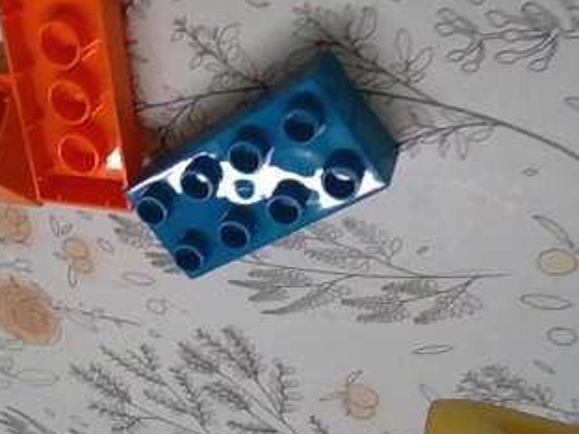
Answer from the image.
the blue brick at pixel (264, 190) camera depth: 17.8 cm
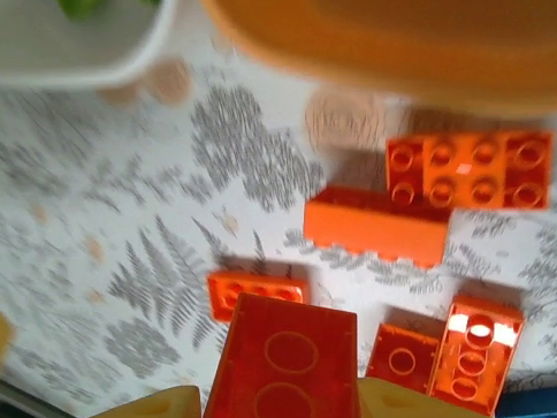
the orange brick at pixel (288, 399) camera depth: 8.3 cm
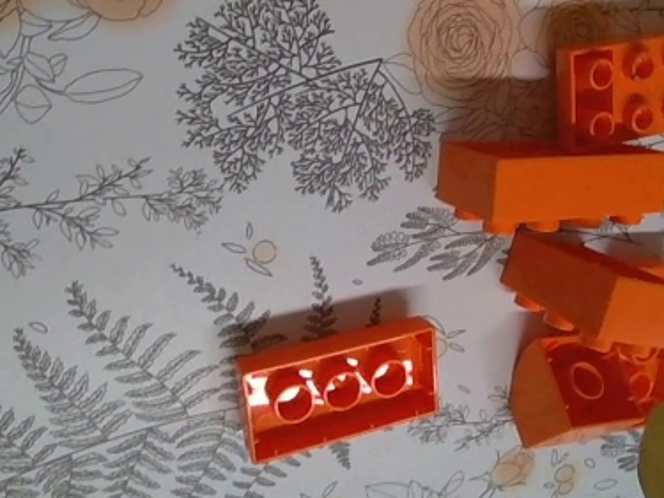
the counter at pixel (30, 220) camera depth: 18.2 cm
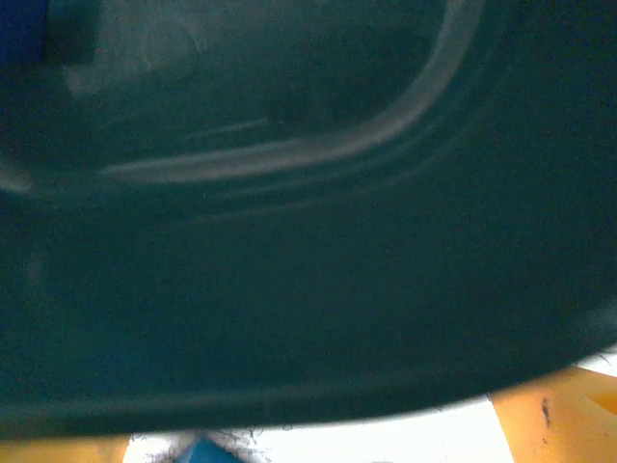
the surface at (420, 449) camera depth: 12.7 cm
